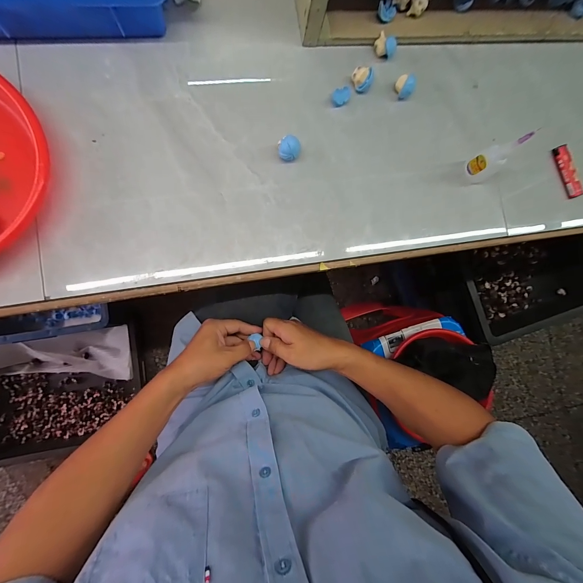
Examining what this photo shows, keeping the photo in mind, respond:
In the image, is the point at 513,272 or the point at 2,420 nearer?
the point at 513,272

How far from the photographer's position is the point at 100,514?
0.302 meters

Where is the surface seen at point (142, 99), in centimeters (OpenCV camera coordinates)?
(-18.4, -23.7, 35.0)

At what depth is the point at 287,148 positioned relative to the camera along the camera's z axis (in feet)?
1.143

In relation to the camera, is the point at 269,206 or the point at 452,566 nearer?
the point at 452,566

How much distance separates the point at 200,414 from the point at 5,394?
3.184 feet

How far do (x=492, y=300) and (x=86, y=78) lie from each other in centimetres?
99.5

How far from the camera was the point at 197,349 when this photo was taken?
38.5 cm

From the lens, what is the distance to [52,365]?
93.3 cm

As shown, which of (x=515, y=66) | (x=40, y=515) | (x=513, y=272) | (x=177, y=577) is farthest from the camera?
(x=513, y=272)

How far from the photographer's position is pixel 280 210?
0.364 m

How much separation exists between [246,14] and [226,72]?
0.092 m

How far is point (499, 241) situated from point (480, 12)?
1.079ft

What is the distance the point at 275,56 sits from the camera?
37.7 centimetres

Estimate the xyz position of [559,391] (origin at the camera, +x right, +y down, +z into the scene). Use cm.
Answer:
(113.3, 42.1, 120.0)

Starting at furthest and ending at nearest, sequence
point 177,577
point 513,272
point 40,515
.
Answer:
point 513,272 → point 40,515 → point 177,577

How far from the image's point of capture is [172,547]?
0.741 feet

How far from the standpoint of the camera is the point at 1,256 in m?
0.314

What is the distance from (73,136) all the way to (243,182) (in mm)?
202

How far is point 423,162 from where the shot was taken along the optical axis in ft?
1.295

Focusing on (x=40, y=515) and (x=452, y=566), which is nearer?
(x=452, y=566)

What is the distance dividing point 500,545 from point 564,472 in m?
1.426

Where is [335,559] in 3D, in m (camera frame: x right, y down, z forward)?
(0.033, 0.201, 0.213)
